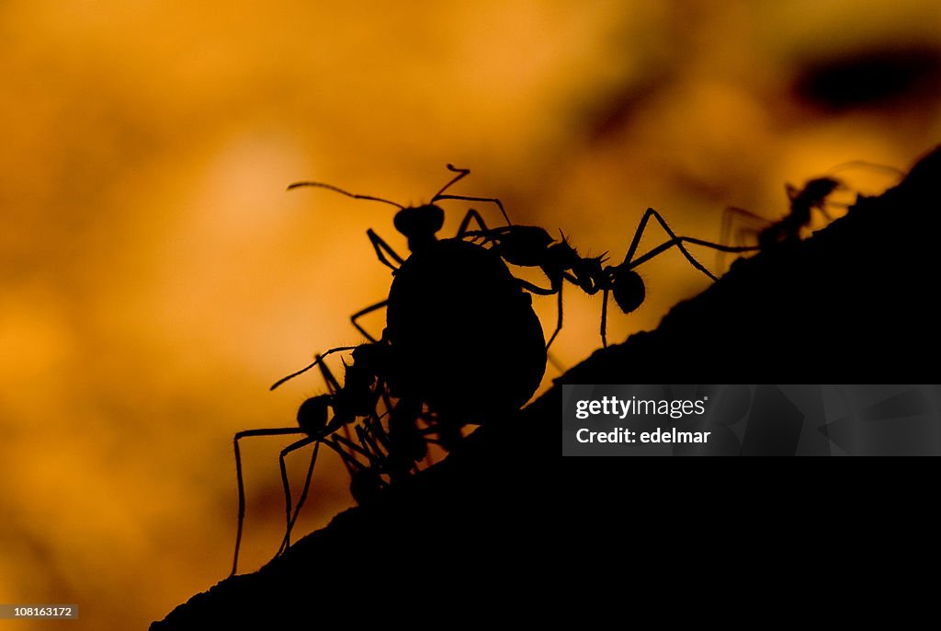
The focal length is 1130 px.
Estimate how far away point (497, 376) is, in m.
0.045
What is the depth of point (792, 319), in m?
0.036
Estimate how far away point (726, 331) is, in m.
0.037
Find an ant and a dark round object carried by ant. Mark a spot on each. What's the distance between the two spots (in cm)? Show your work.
Ant: pixel (587, 268), depth ≈ 5.6 cm
Dark round object carried by ant: pixel (455, 317), depth ≈ 4.5 cm
Difference in the image plane ≈ 0.7 cm
Depth difference = 5.6 - 4.5 = 1.1 cm
Total distance = sqrt(difference in the image plane^2 + depth difference^2) = sqrt(0.7^2 + 1.1^2) = 1.3 cm
